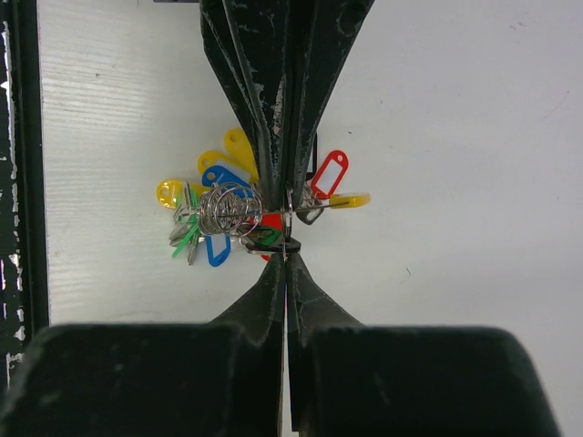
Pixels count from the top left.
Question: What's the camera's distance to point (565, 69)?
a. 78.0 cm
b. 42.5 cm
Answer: b. 42.5 cm

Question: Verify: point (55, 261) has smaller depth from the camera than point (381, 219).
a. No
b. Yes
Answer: b. Yes

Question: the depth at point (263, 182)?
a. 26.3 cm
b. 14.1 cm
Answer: b. 14.1 cm

